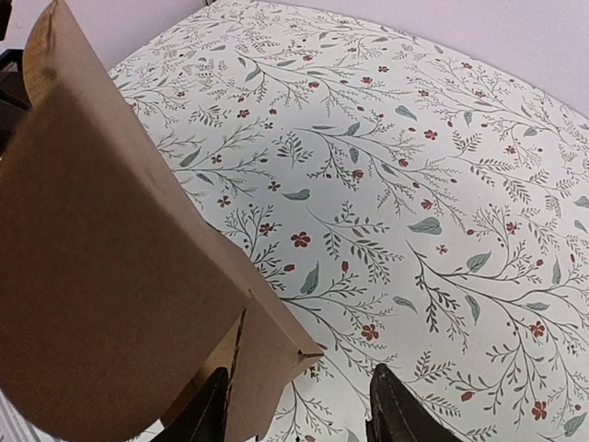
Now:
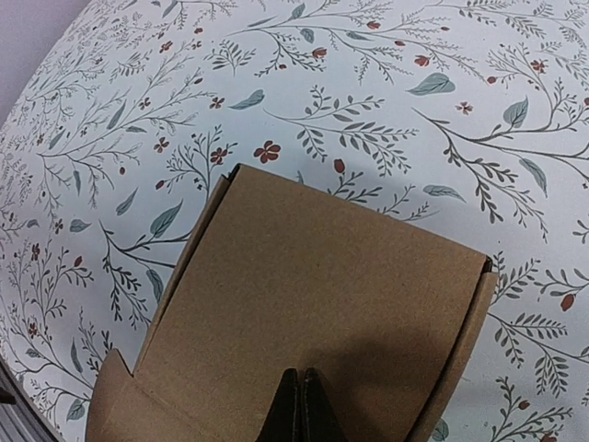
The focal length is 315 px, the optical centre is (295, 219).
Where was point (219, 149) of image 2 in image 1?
[267, 224]
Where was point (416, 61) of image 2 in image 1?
[422, 203]
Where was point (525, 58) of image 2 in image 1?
[504, 219]
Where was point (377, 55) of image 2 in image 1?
[397, 191]
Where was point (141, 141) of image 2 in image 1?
[207, 190]
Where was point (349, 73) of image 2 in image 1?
[373, 199]
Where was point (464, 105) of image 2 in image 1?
[442, 247]
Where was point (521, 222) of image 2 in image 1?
[450, 336]
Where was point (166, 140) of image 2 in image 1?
[228, 199]
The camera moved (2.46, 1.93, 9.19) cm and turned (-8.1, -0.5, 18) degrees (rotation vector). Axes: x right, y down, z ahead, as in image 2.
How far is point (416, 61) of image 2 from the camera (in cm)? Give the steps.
In image 1: (422, 203)
Lens distortion: too large to triangulate
Depth: about 19.5 cm
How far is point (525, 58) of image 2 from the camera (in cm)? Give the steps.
In image 1: (504, 219)
Lens distortion: too large to triangulate
Depth: about 17.4 cm
